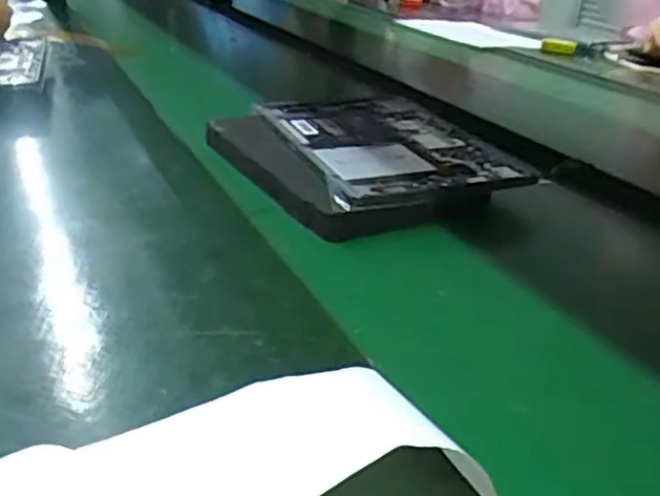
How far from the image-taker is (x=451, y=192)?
506 millimetres

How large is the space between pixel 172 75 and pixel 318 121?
51.9 centimetres

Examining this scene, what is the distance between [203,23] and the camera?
5.084 ft

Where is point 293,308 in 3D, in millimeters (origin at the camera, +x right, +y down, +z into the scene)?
(-21, 34, 372)

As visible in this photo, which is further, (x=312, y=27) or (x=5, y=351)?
(x=312, y=27)

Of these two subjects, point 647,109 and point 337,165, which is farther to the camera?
point 647,109

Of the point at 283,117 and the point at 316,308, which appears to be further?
the point at 283,117

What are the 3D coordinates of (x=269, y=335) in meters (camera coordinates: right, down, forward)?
(-0.032, 0.046, 0.350)

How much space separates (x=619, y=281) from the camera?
1.940 feet

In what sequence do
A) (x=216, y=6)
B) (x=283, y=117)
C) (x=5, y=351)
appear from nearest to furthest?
(x=283, y=117)
(x=5, y=351)
(x=216, y=6)

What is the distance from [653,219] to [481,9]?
1.55 metres

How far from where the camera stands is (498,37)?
143.5 centimetres

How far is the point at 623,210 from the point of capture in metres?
0.55

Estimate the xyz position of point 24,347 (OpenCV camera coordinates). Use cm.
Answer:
(-34.3, 11.1, 74.5)

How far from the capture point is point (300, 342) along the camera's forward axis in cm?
34.4

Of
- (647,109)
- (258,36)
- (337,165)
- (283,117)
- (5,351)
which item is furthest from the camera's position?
(258,36)

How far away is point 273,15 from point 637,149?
3.961 ft

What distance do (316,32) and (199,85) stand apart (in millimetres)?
594

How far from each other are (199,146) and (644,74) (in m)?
0.84

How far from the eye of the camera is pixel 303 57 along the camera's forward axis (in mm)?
1118

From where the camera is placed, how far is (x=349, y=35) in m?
1.38

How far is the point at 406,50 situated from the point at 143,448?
107.7 centimetres

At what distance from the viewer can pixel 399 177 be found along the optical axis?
52.8cm
